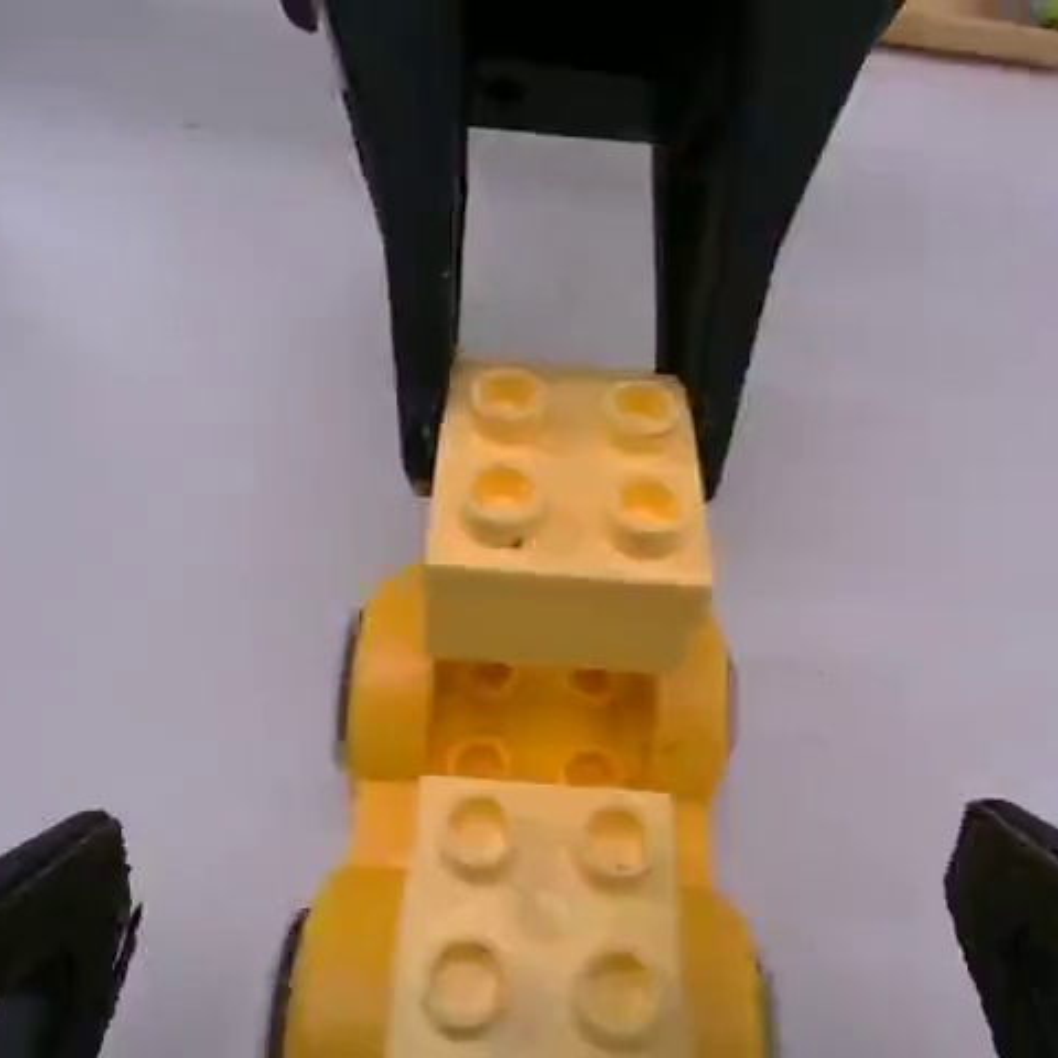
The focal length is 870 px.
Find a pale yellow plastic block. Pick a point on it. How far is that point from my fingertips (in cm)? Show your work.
Where the fingertips would meet: at (544, 856), depth ≈ 9.5 cm
Pale yellow plastic block: at (567, 516), depth ≈ 10.1 cm
Ahead = object depth - fingertip depth = 10.1 - 9.5 = 0.6 cm
Right of the fingertips ≈ 0.3 cm
Down from the fingertips ≈ -3.7 cm
Straight-line distance = sqrt(ahead^2 + right^2 + down^2) = sqrt(0.6^2 + 0.3^2 + (-3.7)^2) = 3.8 cm
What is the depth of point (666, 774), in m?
0.125
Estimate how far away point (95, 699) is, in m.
0.153
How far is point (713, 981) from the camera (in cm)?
10.0
